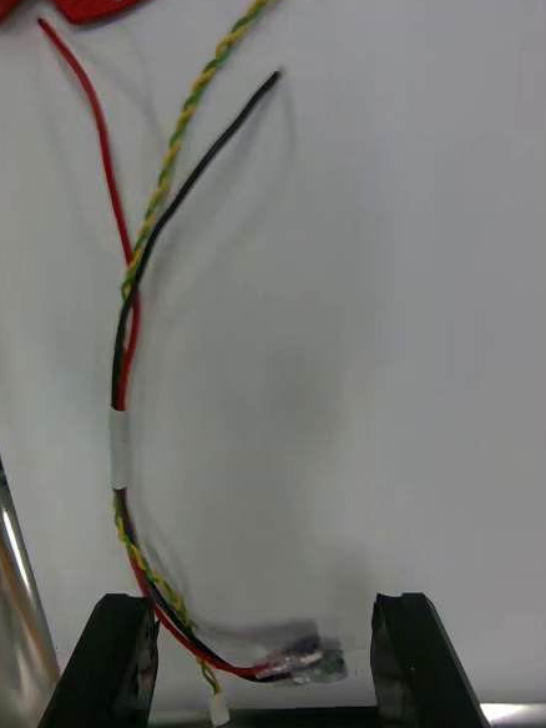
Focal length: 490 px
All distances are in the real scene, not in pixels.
The vector from the spot at column 328, row 671 to the spot at column 530, row 379 has a length of 0.106 metres.
Relative to the camera, the spot at column 328, row 671 sits at a depth of 0.150 metres.
The picture puts the spot at column 530, row 379 at a depth of 0.127 metres.
From where the picture was taken, the spot at column 330, row 479 is about 0.138 metres away.
Going straight from the spot at column 234, row 92 to the spot at column 29, row 516 covers 0.133 metres.
